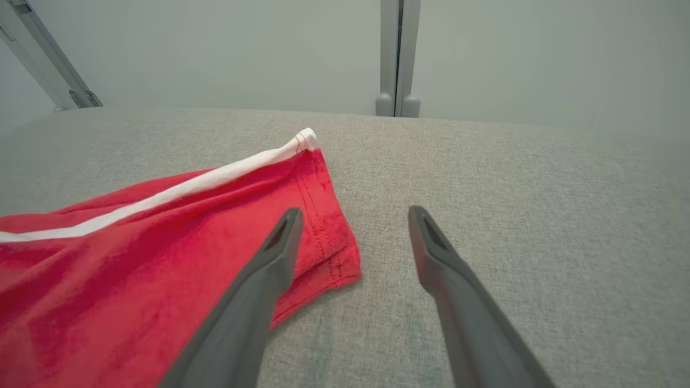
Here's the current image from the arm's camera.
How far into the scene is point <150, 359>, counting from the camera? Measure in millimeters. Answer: 127 mm
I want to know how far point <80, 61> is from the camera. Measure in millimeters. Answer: 765 mm
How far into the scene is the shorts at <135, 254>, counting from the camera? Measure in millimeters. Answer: 155 mm
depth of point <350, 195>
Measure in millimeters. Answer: 217 mm
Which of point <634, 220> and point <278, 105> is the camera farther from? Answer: point <278, 105>
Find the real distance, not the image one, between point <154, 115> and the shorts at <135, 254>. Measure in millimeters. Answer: 296 mm
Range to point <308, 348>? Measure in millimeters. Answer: 141 mm
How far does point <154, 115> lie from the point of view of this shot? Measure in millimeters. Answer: 369 mm
